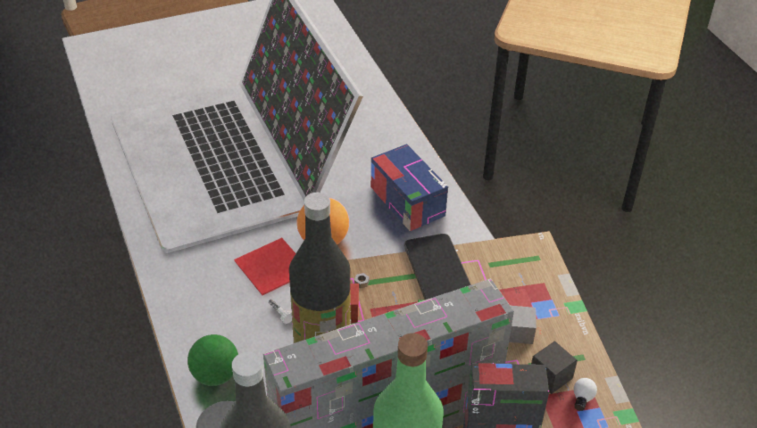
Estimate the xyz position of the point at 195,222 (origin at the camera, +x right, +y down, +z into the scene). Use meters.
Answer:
(-0.281, 0.013, 1.557)

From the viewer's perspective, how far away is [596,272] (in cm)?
252.5

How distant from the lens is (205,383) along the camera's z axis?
132.4cm

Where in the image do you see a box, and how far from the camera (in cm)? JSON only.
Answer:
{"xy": [409, 186], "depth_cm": 154.6}

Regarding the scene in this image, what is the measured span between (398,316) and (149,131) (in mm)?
722

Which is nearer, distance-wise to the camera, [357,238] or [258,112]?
[357,238]

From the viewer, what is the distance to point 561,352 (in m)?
1.347

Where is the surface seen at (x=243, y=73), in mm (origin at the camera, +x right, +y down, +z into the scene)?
(-240, -250, 1800)

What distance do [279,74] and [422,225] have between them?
0.357 m

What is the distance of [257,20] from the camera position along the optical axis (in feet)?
6.498

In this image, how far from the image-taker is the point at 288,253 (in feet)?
4.998

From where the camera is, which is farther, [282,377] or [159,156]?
[159,156]

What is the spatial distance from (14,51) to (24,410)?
1391mm

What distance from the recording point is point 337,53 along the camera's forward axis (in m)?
1.905

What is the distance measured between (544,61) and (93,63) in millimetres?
1682

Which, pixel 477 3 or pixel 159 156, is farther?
pixel 477 3

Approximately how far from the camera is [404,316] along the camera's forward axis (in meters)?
1.178

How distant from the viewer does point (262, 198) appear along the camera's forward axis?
5.243 feet
